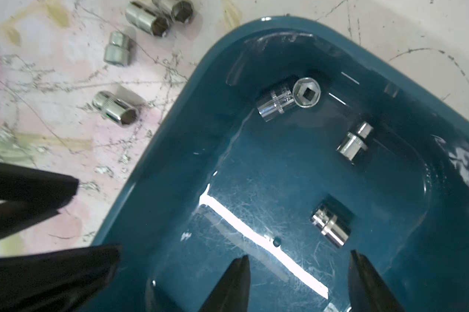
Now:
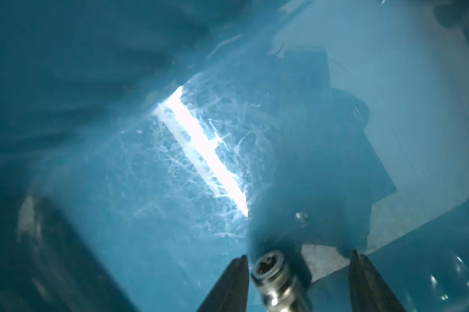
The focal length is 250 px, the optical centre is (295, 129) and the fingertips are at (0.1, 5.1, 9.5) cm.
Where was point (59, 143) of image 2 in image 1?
[154, 251]
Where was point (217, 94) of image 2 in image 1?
[215, 196]
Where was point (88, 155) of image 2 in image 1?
[168, 252]
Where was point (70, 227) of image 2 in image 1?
[168, 298]
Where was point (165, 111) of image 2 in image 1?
[195, 215]
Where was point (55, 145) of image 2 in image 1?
[152, 253]
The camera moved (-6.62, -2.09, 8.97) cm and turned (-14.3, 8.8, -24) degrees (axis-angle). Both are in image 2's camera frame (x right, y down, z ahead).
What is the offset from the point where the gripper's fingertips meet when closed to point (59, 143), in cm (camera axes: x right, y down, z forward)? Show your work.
In image 1: (154, 251)
Lens distortion: small, but non-square pixels can throw off triangulation
Depth ≈ 8.9 cm
Right of the camera = (x - centre x) · depth / focal length = (59 - 295) · 8.9 / 250 = -8.4 cm
Down from the camera = (y - centre y) · depth / focal length = (143 - 129) · 8.9 / 250 = 0.5 cm
Offset = (right, down, depth) - fingertips = (-8.4, 0.5, 8.9) - (0.1, 5.1, 9.5) = (-8.5, -4.6, -0.6) cm
Is that point where the fingertips would close? no
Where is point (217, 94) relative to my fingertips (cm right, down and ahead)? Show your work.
In image 1: (215, 196)
Lens distortion: small
Without the rotation = (215, 196) rotated by (14.3, -8.8, 24) degrees = (164, 88)
Parallax in x = 164 - 217 = -53 px
Pixels from centre = 164 - 295 = -131 px
Depth = (focal length · move right - pixels from centre · move ahead) / parallax = (250 · (-6.62) - (-131) · 8.97) / (-53) = (-1655 - (-1175.07)) / (-53) = -479.93 / (-53) = 9.1 cm
Right of the camera = (x - centre x) · depth / focal length = (217 - 295) · 9.1 / 250 = -2.8 cm
Down from the camera = (y - centre y) · depth / focal length = (94 - 129) · 9.1 / 250 = -1.3 cm
Offset = (right, down, depth) - fingertips = (-2.8, -1.3, 9.1) - (0.1, 5.1, 9.5) = (-2.9, -6.4, -0.4) cm
Is that point where the fingertips would close? no
